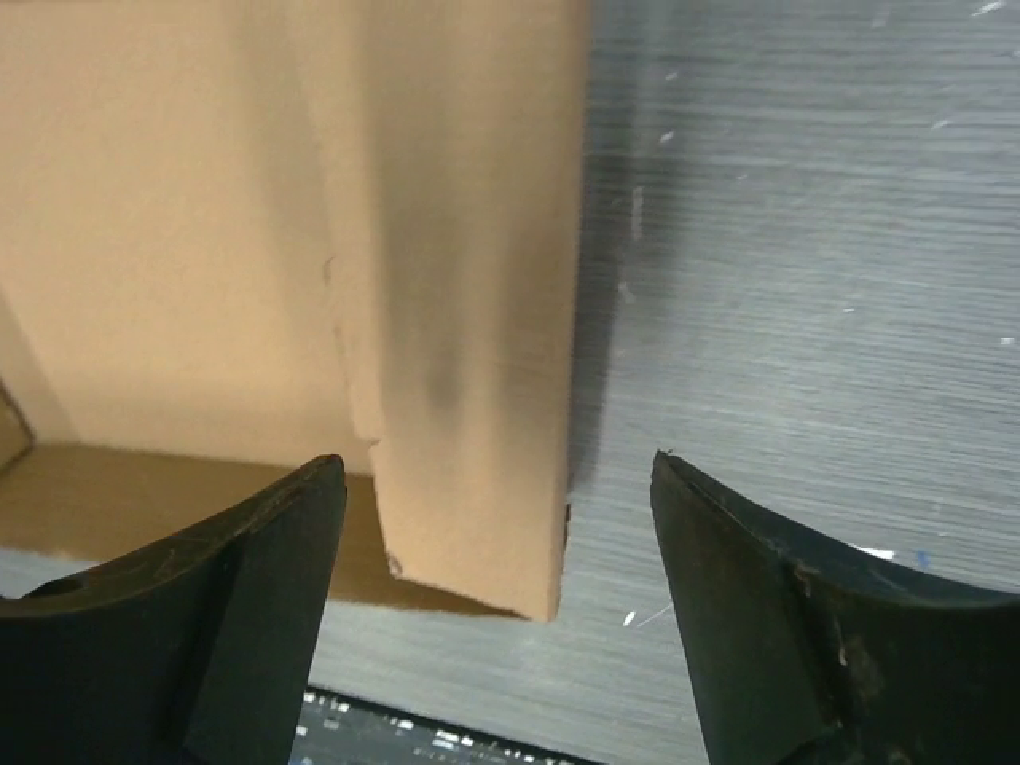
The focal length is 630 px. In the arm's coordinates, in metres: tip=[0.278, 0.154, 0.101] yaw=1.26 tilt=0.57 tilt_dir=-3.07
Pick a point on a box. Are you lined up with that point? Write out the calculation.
Box: pixel (289, 219)
Where the gripper would land: (512, 427)
Error right in the image ≈ -0.093 m
Error up in the image ≈ 0.049 m
Image right, in the arm's axes = (cos(yaw), sin(yaw)) = (cos(1.26), sin(1.26)) = (0.306, 0.952)
Image up, in the arm's axes = (-sin(yaw), cos(yaw)) = (-0.952, 0.306)
Move = error right × image right + error up × image up = -0.093 × (0.306, 0.952) + 0.049 × (-0.952, 0.306) = (-0.075, -0.074) m
Goal = tip + move = (0.278, 0.154) + (-0.075, -0.074) = (0.203, 0.080) m
Length of the move = √((-0.075)² + (-0.074)²) = 0.105 m
Lined up (within 0.02 m)? 0.105 ≥ 0.02, so no
